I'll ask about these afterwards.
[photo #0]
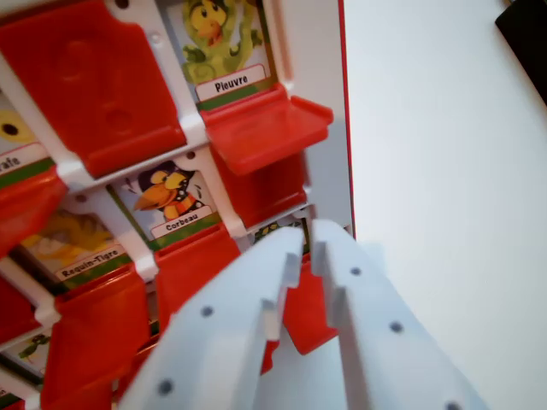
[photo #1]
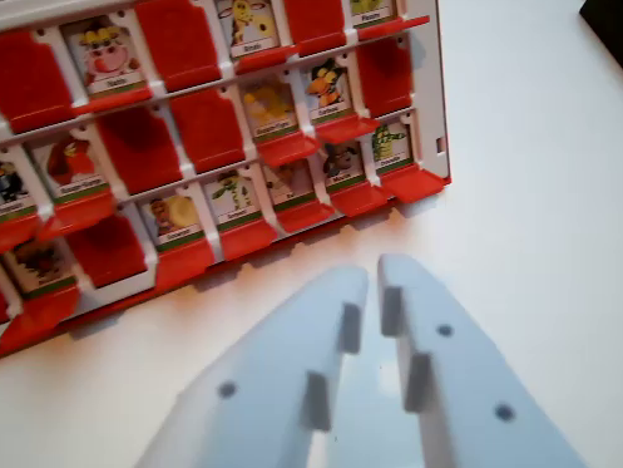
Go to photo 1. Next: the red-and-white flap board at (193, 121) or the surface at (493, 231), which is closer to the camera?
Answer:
the red-and-white flap board at (193, 121)
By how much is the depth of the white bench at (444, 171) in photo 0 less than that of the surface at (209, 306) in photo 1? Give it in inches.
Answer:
2.5 in
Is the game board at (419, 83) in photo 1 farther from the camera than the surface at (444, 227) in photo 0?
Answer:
yep
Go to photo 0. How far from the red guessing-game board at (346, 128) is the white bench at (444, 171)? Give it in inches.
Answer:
4.1 in
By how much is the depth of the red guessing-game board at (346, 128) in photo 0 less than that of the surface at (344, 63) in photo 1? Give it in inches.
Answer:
4.5 in
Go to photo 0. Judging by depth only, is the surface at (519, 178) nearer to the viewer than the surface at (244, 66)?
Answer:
nope
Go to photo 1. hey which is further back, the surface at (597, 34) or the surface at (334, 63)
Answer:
the surface at (597, 34)
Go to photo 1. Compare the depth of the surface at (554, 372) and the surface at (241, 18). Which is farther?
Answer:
the surface at (554, 372)
